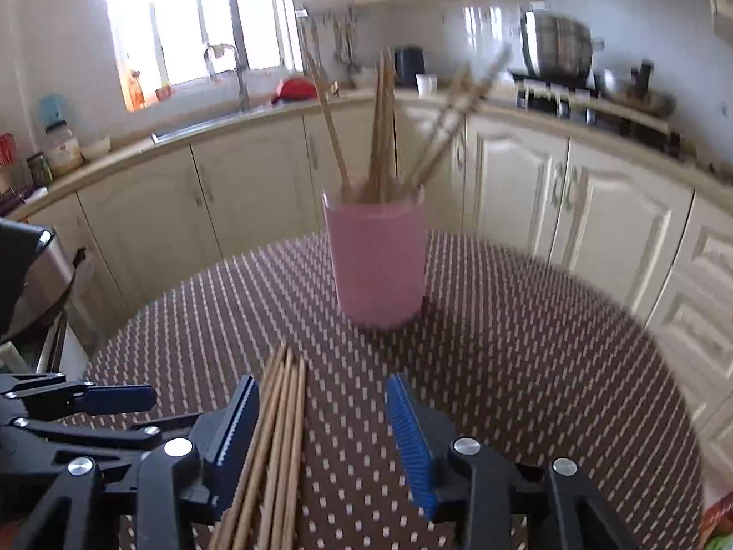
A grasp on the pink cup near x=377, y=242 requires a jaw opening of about 3.2 inches.
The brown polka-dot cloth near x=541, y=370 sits 9.7 inches from the camera.
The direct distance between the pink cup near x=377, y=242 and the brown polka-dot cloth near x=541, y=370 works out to 7.0 inches.
